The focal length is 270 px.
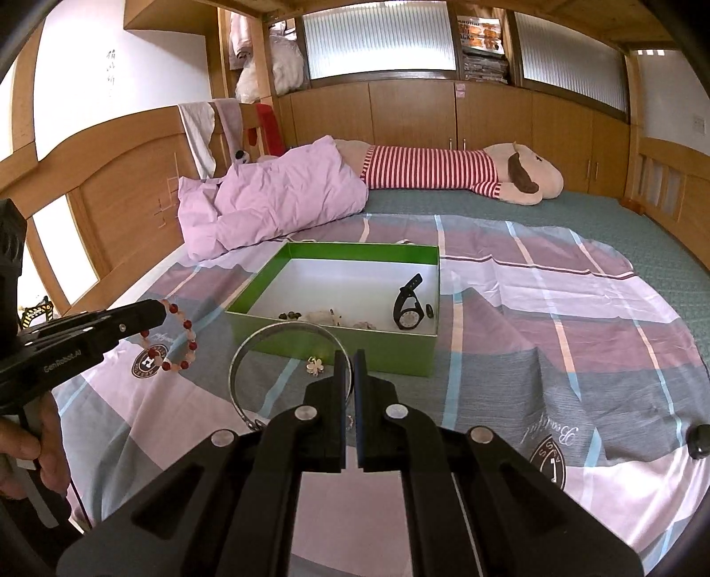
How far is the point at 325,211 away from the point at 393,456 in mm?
701

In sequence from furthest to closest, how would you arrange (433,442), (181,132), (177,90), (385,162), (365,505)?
(177,90) → (385,162) → (181,132) → (365,505) → (433,442)

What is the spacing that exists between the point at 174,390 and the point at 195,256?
0.419m

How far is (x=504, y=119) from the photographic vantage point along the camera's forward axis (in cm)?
90.5

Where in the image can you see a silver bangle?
[275,355]

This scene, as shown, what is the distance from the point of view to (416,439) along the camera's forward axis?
0.065 m

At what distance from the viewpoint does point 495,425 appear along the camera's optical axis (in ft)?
0.781

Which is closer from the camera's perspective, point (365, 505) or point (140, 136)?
point (365, 505)

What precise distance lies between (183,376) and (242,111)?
3.250ft

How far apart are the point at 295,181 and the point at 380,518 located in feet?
2.463

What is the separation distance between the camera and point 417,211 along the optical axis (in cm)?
78.1

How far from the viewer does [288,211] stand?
2.211ft

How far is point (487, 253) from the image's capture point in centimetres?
52.3

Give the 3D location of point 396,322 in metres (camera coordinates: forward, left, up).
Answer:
(0.386, -0.064, -0.048)

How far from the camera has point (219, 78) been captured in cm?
182.3

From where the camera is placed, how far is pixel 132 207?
20.09 inches

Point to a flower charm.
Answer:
[314, 366]

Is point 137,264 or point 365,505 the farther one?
point 137,264

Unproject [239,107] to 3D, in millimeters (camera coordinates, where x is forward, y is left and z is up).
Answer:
(812, 428, 694)
